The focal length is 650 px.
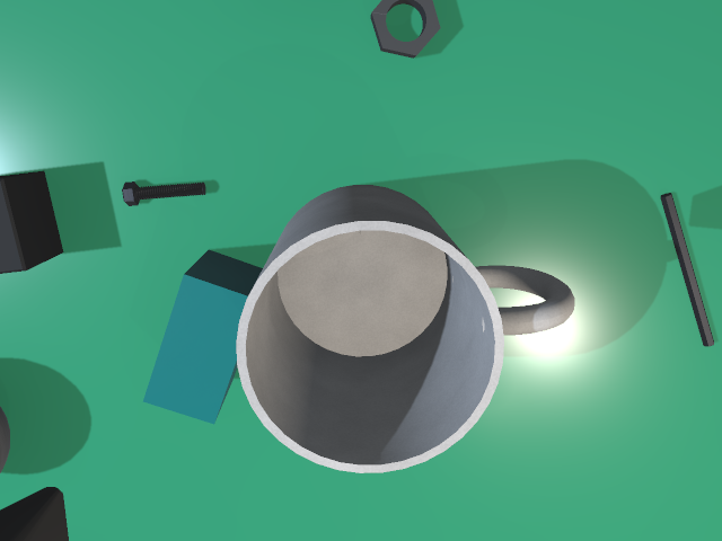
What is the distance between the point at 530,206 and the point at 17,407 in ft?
0.88

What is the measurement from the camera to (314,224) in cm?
21.4

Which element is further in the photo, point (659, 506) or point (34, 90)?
point (659, 506)

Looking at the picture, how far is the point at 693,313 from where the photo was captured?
31.7 cm

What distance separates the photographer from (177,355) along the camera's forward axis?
0.27m

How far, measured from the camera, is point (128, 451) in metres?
0.33

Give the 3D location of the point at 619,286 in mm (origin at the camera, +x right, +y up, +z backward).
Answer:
(126, -8, -313)

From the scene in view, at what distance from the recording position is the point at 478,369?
0.23 m

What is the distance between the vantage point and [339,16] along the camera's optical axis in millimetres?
281

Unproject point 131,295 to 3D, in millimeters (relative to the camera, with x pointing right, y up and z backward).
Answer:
(-109, -12, -308)

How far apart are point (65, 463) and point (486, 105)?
0.888 feet

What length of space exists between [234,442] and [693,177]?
0.26m

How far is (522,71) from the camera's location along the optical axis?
28.8 centimetres

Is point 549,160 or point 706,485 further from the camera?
point 706,485

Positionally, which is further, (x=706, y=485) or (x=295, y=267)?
(x=706, y=485)

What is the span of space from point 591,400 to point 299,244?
0.660 ft

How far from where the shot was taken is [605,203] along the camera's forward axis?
11.94 inches
